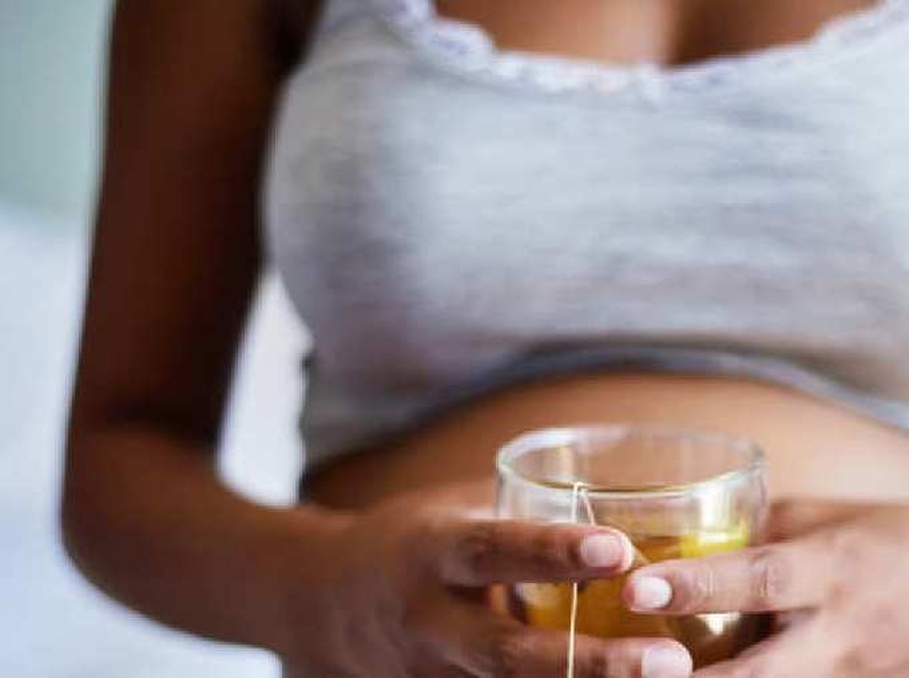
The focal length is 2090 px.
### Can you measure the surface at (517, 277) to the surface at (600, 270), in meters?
They're about 0.033 m apart.

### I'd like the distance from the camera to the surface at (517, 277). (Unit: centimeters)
I'd say 81.7 cm.

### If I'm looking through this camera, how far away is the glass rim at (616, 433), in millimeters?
That's 713 mm.

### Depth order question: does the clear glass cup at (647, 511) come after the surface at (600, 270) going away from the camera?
No

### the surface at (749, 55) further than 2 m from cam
No

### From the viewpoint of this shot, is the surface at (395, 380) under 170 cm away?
Yes

